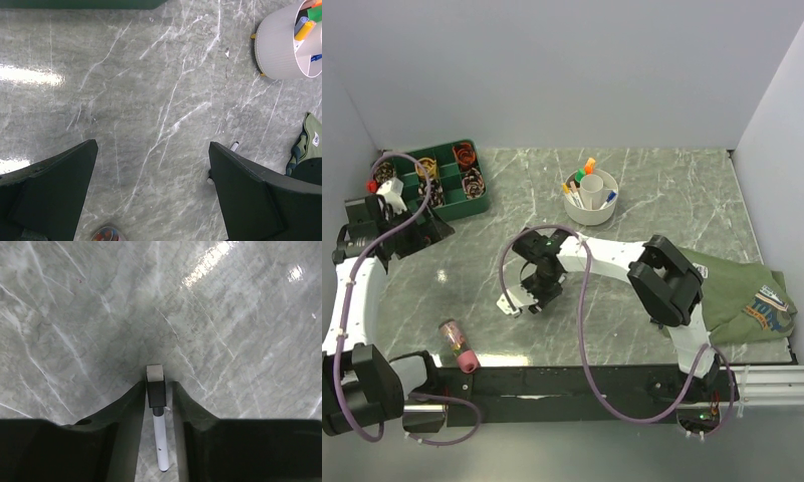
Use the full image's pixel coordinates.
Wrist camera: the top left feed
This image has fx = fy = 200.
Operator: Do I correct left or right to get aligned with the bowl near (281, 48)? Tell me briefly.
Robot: Right, no doubt.
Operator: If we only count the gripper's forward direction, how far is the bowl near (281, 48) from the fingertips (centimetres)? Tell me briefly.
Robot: About 26.2 centimetres along the axis.
